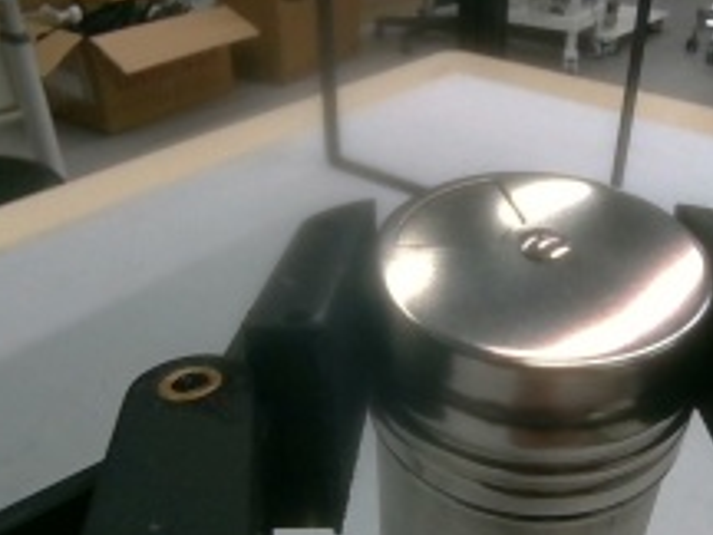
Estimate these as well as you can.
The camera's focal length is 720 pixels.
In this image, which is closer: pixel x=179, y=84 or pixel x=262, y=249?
Of pixel x=179, y=84 and pixel x=262, y=249, the one in front from the camera's view is pixel x=262, y=249.

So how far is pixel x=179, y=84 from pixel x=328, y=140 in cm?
A string stretched from pixel x=179, y=84 to pixel x=328, y=140 would measure 201.9 centimeters.

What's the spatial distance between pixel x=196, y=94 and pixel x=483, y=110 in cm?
The estimated distance from pixel x=483, y=110 to pixel x=196, y=94 is 201.6 centimeters.

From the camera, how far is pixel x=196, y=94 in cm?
From the look of it, pixel x=196, y=94 is 242.4 centimeters from the camera.

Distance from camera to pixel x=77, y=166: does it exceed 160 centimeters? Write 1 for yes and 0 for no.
1

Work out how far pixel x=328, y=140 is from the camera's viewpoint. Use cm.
The depth at pixel x=328, y=140 is 47.6 centimeters.

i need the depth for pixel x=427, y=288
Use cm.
The camera sees pixel x=427, y=288 at a depth of 7.1 centimeters.

